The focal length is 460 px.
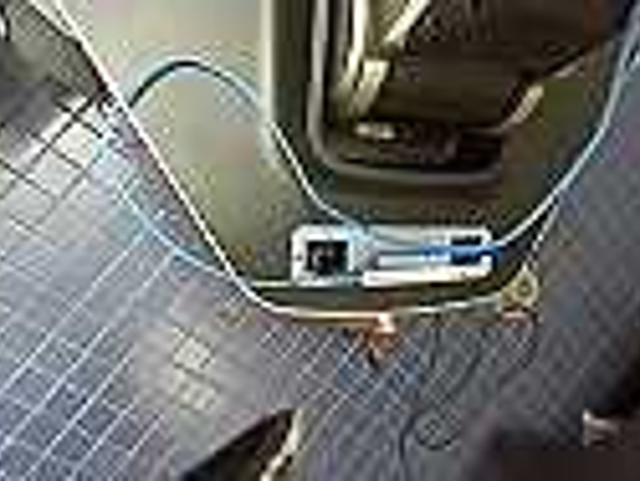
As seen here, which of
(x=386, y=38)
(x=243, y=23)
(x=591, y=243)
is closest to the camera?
(x=386, y=38)

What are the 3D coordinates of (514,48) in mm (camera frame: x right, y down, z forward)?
(142, -140, 328)

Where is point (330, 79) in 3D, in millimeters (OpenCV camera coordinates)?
(9, -130, 372)

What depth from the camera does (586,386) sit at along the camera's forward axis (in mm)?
1109

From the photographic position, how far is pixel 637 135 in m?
1.00

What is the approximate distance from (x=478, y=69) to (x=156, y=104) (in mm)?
254

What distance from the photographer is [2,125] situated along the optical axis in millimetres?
604

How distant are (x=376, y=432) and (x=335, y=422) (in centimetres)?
10.1

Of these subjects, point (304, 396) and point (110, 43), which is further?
point (304, 396)

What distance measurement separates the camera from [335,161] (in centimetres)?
38.9

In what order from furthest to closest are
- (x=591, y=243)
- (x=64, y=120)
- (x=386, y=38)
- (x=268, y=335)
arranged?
(x=591, y=243) > (x=268, y=335) > (x=64, y=120) > (x=386, y=38)

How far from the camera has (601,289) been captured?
106.3cm

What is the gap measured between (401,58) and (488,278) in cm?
26.0

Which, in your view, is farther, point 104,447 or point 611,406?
point 611,406

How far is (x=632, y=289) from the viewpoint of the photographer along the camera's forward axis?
1.10m

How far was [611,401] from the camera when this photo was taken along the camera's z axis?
1158mm

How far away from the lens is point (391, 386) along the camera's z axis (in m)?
0.89

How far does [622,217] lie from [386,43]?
0.99 m

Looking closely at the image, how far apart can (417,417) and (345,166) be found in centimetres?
71.7

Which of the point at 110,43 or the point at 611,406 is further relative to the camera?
the point at 611,406

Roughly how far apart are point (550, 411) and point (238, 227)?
1032mm

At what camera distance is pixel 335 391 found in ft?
2.79

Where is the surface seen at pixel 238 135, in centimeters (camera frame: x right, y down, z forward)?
(-6.7, -8.7, 38.6)
